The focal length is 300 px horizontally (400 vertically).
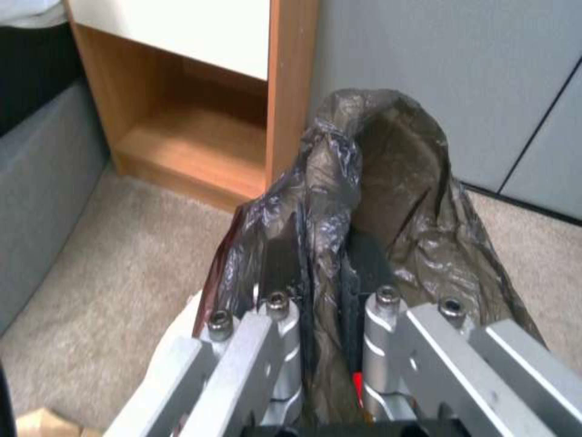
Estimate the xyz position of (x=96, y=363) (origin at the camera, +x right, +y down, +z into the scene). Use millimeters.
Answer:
(-333, 183, 505)

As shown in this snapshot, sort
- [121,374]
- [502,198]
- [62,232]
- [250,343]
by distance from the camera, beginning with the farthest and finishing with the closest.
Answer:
[502,198] > [62,232] > [121,374] > [250,343]

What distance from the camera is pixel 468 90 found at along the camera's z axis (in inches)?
27.82

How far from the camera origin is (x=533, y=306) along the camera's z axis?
25.81 inches

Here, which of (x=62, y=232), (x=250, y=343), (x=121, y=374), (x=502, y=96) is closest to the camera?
(x=250, y=343)

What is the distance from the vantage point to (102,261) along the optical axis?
0.61 metres

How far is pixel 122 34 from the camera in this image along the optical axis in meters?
0.51

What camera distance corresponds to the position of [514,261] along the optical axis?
0.72 meters

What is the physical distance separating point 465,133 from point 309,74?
417 millimetres

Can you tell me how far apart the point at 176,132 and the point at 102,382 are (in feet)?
1.50

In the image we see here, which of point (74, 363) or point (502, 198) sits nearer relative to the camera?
point (74, 363)

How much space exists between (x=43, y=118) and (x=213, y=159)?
12.65 inches

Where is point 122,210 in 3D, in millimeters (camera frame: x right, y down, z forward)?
(-390, -18, 686)

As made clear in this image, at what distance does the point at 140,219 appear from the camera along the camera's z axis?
680 mm

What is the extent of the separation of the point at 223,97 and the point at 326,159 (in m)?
0.79

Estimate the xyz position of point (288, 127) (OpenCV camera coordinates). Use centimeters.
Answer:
(-0.5, -14.8, 63.2)

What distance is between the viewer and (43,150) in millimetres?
539

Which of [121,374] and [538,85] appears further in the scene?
[538,85]

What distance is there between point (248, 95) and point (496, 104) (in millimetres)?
638

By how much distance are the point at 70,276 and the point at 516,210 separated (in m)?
1.09

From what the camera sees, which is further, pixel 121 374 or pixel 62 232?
pixel 62 232

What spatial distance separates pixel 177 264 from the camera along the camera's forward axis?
63.1 centimetres

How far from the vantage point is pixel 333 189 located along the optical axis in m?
0.13
